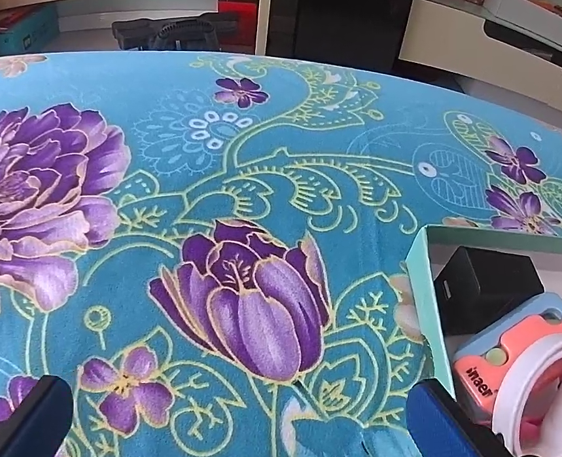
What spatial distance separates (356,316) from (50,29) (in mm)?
1740

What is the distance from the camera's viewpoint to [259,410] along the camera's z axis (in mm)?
162

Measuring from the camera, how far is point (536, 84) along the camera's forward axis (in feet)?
3.921

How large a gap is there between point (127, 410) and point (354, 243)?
153 millimetres

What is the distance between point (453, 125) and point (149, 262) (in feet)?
0.920

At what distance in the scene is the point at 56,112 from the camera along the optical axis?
0.286m

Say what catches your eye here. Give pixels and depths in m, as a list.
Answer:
- worktop [164, 193]: 0.237 m

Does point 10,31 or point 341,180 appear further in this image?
point 10,31

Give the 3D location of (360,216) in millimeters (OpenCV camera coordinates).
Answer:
(50, -8, 248)

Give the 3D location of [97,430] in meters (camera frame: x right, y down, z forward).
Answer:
(-0.077, 0.085, 0.142)

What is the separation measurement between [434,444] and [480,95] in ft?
5.052

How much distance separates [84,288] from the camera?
18.8 centimetres

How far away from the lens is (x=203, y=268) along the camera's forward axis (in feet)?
0.685

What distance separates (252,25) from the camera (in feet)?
4.165

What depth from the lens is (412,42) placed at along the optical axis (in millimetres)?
1161

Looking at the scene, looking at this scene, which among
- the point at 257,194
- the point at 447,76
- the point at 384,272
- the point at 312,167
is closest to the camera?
the point at 384,272

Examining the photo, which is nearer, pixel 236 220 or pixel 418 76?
pixel 236 220

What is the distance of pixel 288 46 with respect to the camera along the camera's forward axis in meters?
1.289
